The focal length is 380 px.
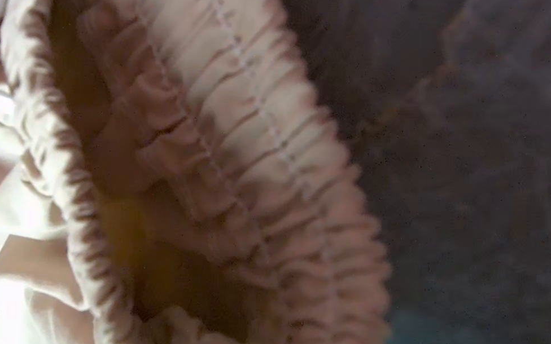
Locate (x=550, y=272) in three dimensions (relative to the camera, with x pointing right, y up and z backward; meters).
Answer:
(0.039, -0.014, -0.068)

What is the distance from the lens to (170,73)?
0.076m

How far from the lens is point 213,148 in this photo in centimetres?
7.6

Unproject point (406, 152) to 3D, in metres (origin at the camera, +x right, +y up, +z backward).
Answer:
(0.021, 0.003, -0.072)

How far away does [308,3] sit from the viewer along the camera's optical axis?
0.071 metres

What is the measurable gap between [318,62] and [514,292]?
0.047 metres

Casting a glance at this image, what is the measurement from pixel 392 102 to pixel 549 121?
19 millimetres

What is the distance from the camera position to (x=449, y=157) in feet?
0.227

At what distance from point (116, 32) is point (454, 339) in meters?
0.087

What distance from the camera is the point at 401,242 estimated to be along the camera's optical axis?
0.078m

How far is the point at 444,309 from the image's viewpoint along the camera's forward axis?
78mm

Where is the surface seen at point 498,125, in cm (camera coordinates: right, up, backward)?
(3.0, 0.6, -6.5)

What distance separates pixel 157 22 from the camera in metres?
0.074

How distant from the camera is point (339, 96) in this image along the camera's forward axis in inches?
2.93

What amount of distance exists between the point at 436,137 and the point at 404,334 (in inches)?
1.50

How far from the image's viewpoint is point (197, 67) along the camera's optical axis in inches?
2.89

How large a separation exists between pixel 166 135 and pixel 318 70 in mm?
32
